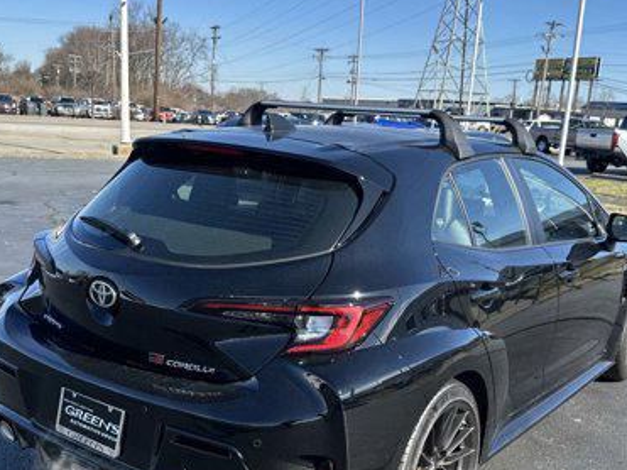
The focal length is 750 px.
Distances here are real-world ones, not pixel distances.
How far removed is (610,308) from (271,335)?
2.91m

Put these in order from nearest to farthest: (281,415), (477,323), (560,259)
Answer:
1. (281,415)
2. (477,323)
3. (560,259)

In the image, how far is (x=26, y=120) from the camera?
150ft

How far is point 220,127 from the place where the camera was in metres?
3.70

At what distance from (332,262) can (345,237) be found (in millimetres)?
129

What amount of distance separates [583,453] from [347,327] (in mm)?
2218

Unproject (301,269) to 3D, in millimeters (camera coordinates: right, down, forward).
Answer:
(-40, 117, 2513)

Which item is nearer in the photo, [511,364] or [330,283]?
[330,283]

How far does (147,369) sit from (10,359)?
0.68 meters

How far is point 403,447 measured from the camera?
101 inches

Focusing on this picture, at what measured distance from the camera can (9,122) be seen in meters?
40.5

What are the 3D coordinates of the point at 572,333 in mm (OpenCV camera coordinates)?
(1388, 532, 4008)

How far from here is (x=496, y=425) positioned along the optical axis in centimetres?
320

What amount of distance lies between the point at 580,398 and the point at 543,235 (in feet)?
5.27

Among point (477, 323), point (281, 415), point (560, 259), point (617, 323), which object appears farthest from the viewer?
point (617, 323)

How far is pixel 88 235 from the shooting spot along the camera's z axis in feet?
9.83

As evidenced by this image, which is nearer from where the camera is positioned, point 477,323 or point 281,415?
point 281,415

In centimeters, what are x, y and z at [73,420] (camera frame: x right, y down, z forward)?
(-86, 67, 266)

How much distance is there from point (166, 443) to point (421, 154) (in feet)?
5.06

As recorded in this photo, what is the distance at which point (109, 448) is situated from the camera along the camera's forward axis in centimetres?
256

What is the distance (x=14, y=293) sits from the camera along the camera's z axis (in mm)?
3246

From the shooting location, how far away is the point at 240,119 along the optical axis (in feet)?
13.4

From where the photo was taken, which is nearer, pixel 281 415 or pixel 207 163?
pixel 281 415
